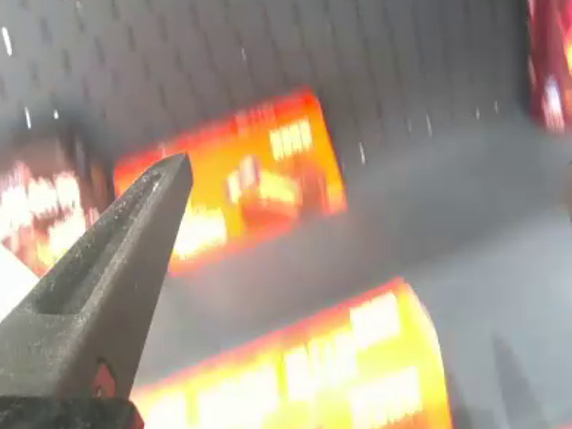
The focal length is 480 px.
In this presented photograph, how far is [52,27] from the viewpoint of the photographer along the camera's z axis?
0.348m

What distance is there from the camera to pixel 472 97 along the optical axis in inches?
18.43

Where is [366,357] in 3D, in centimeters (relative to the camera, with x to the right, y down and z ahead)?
(3.4, 6.0, 20.4)

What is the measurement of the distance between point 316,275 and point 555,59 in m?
0.271

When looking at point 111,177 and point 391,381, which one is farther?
point 111,177

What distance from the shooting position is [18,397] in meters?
0.065

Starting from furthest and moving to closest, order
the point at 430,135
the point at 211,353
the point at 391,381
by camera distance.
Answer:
the point at 430,135, the point at 211,353, the point at 391,381

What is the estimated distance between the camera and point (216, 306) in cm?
39.9

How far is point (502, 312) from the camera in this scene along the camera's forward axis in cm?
32.2

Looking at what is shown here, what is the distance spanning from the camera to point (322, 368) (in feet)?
0.674

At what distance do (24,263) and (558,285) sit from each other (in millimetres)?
398

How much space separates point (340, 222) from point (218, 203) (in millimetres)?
107

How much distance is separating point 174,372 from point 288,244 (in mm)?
137

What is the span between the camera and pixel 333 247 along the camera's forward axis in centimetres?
41.1

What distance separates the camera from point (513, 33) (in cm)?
43.5

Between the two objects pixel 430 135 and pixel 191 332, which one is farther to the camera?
pixel 430 135

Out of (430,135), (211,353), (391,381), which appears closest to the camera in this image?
(391,381)

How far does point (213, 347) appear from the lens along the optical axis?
14.60 inches

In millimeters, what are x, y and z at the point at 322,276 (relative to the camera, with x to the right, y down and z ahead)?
(30, 50, 391)

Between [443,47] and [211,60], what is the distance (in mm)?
209

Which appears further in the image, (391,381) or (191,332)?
(191,332)

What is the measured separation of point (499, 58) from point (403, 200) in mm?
173

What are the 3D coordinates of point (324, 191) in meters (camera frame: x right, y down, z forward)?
(0.036, -0.020, 0.442)
